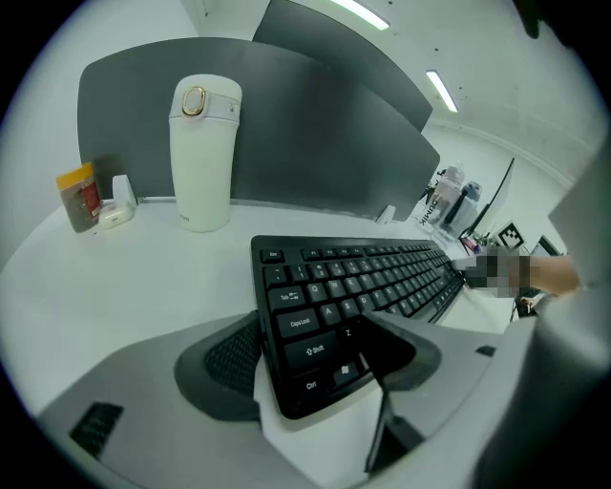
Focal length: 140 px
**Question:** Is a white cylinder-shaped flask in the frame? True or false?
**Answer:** true

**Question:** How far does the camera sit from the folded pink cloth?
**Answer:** no folded pink cloth in view

